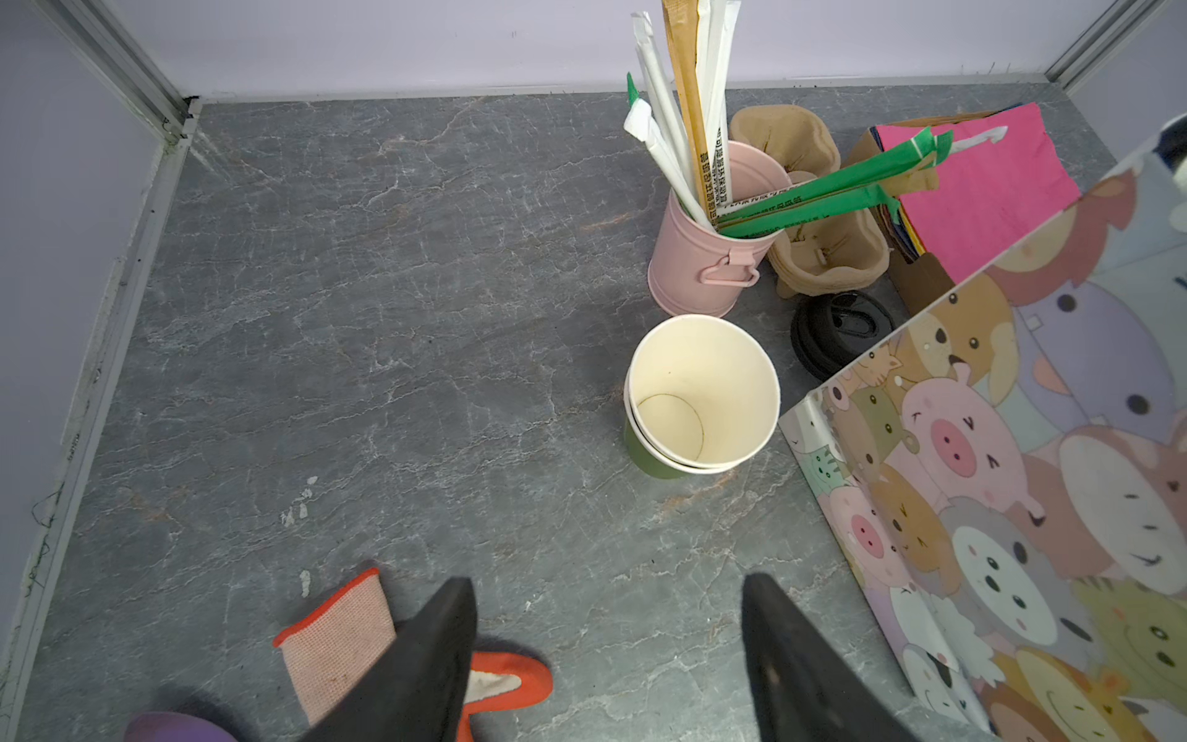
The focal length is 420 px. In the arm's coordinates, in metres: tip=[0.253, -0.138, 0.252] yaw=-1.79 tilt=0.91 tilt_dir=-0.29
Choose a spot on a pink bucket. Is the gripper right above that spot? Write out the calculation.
Pink bucket: pixel (702, 269)
Spot straight below the gripper: (569, 583)
Error right in the image ~ 0.098 m
Error up in the image ~ 0.211 m
Image right, in the arm's axes = (cos(yaw), sin(yaw)) = (cos(-1.79), sin(-1.79)) = (-0.217, -0.976)
Image up, in the arm's axes = (-sin(yaw), cos(yaw)) = (0.976, -0.217)
Move = error right * image right + error up * image up = 0.098 * (-0.217, -0.976) + 0.211 * (0.976, -0.217) = (0.185, -0.141) m
Target = tip + move = (0.253, -0.138) + (0.185, -0.141) = (0.438, -0.279) m
Distance to move = sqrt(0.185**2 + (-0.141)**2) = 0.233 m
Lined up (within 0.02 m)? 0.233 >= 0.02, so no
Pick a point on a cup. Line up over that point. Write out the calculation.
Cup: pixel (702, 382)
Spot straight below the gripper: (569, 583)
Error right in the image ~ 0.095 m
Error up in the image ~ 0.127 m
Image right, in the arm's axes = (cos(yaw), sin(yaw)) = (cos(-1.79), sin(-1.79)) = (-0.217, -0.976)
Image up, in the arm's axes = (-sin(yaw), cos(yaw)) = (0.976, -0.217)
Move = error right * image right + error up * image up = 0.095 * (-0.217, -0.976) + 0.127 * (0.976, -0.217) = (0.103, -0.120) m
Target = tip + move = (0.253, -0.138) + (0.103, -0.120) = (0.356, -0.258) m
Distance to move = sqrt(0.103**2 + (-0.120)**2) = 0.158 m
Already lined up (within 0.02 m)? 0.158 >= 0.02, so no
